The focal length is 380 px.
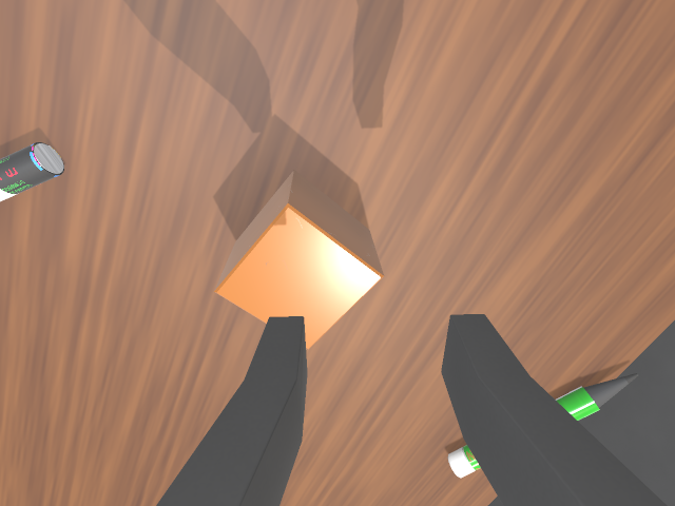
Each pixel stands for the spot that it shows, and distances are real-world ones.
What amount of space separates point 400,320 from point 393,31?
0.460 feet

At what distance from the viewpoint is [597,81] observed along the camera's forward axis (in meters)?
0.160

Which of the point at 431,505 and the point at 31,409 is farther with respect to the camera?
the point at 431,505

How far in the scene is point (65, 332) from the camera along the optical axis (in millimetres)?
204

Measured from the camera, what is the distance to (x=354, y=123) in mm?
163

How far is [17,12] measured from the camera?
0.139 meters

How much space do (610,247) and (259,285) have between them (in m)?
0.179

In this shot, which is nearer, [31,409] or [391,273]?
[391,273]

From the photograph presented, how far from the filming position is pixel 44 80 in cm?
14.9

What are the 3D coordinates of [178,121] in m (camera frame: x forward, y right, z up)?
(0.159, -0.066, 0.055)

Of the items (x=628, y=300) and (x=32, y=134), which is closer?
(x=32, y=134)

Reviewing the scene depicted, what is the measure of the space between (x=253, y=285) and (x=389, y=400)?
14.1 cm

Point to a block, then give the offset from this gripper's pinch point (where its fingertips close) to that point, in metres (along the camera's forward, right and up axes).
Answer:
(301, 260), offset (0.042, -0.023, 0.021)

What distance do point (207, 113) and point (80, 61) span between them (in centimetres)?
4.9

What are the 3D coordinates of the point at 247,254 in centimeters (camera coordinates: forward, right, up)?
(13.8, -3.3, -0.1)

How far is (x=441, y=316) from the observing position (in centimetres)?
21.2

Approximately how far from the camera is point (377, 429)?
0.826 ft

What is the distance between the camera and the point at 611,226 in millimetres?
192
